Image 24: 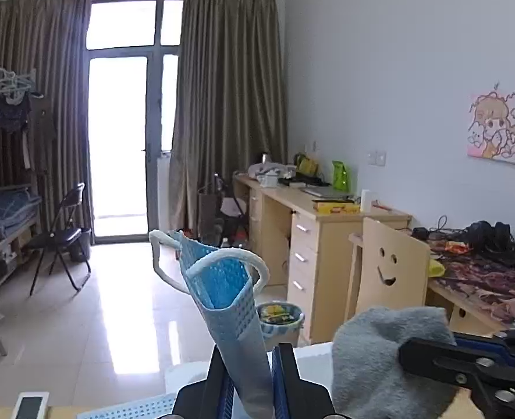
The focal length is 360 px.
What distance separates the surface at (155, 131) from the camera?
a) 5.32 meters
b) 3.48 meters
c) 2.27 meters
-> b)
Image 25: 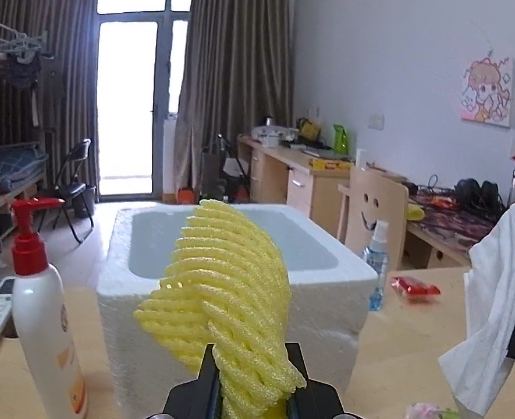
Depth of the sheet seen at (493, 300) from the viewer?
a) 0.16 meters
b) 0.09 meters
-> a)
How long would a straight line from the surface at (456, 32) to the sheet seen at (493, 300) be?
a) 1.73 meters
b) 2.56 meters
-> a)
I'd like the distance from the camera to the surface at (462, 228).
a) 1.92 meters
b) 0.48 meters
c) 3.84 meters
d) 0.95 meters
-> d)
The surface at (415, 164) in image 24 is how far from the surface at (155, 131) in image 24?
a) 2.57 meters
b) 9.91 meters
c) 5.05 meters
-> a)
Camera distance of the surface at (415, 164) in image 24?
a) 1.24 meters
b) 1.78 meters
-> b)
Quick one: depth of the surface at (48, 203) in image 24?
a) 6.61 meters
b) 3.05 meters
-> b)
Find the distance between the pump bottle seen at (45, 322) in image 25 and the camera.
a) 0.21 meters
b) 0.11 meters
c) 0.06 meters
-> a)
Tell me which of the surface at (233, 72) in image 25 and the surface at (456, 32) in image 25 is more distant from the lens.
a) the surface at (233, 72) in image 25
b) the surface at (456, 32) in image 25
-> a)
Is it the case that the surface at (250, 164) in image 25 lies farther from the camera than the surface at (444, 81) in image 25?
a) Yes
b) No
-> a)
